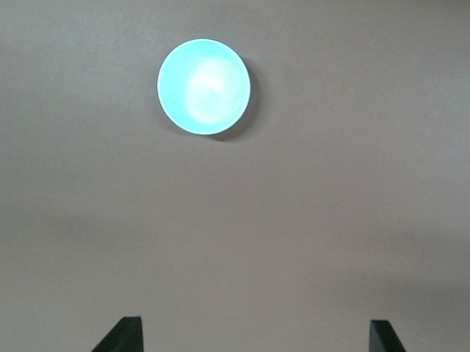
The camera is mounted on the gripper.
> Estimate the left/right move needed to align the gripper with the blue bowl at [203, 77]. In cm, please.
9.7 centimeters left.
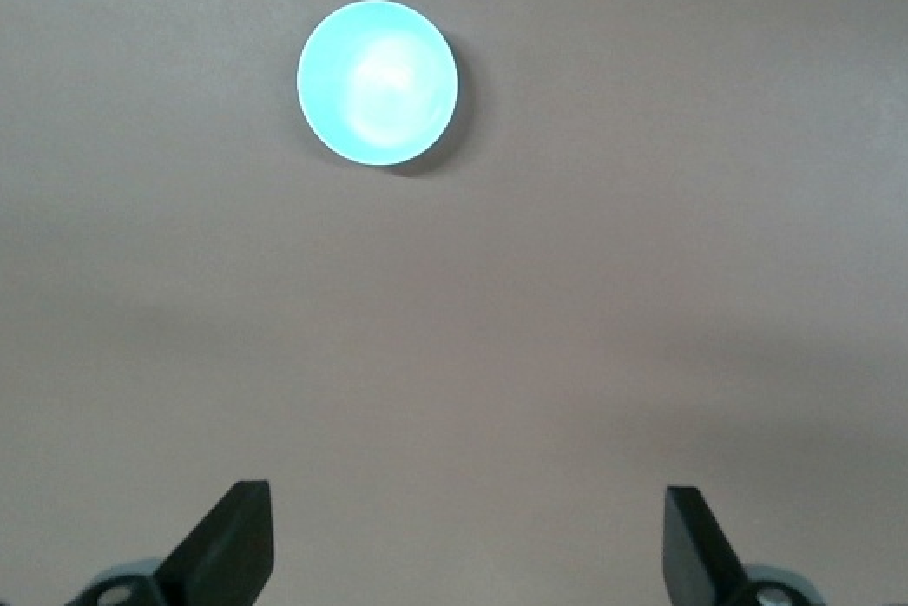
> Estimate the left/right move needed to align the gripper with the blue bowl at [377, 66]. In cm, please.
9.7 centimeters left.
